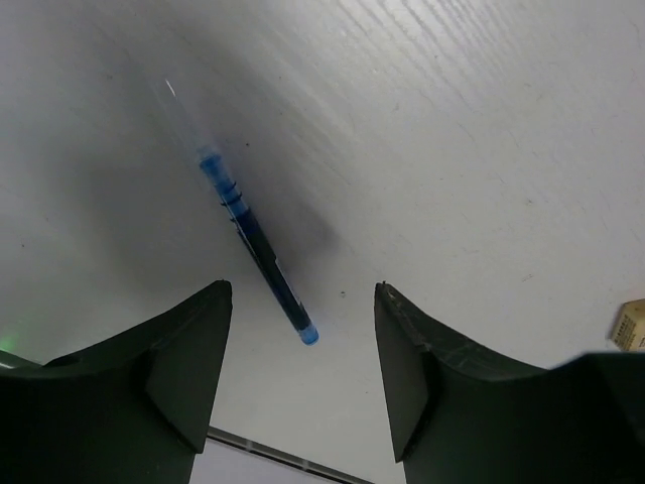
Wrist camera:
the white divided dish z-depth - no white divided dish in this image
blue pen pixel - (242, 217)
